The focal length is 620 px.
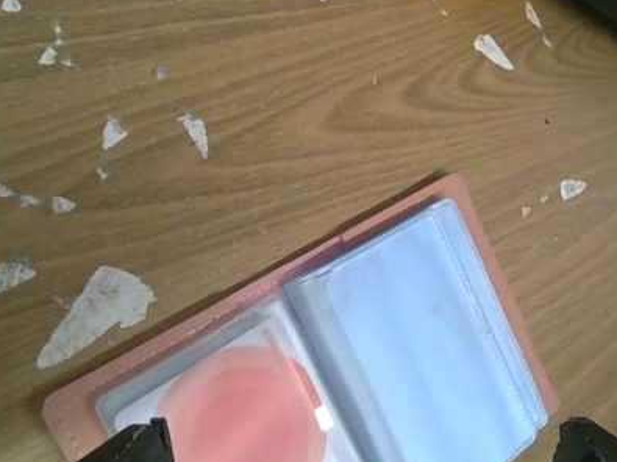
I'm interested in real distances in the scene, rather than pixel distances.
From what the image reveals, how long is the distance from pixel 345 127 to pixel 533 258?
100mm

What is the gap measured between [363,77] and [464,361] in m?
0.11

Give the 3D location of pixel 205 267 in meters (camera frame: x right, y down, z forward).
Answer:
(-0.031, 0.011, 0.187)

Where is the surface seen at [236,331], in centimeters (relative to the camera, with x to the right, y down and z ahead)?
(-2.1, 3.0, 18.2)

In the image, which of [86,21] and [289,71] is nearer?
[86,21]

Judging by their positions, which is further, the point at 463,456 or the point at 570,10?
the point at 570,10

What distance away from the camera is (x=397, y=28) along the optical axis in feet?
0.76

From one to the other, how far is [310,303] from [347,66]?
8.7 cm

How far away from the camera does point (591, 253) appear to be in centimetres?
26.7

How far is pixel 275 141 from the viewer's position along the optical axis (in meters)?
0.20

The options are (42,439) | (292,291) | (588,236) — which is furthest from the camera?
(588,236)

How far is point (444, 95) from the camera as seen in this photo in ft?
0.78

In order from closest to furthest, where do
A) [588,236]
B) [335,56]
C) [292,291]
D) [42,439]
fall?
1. [42,439]
2. [292,291]
3. [335,56]
4. [588,236]

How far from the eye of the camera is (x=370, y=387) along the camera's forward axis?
195mm

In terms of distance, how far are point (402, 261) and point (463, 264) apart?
27 millimetres

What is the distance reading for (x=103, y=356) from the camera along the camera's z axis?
0.17 metres

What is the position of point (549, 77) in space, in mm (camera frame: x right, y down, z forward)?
(108, -69, 269)

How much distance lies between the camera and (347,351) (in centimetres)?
19.4

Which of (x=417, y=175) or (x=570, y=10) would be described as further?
(x=570, y=10)

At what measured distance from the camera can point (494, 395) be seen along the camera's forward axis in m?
0.21

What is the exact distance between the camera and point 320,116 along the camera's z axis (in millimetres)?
212

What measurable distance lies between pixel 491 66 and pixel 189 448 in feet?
0.62

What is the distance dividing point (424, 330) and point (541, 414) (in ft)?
0.20
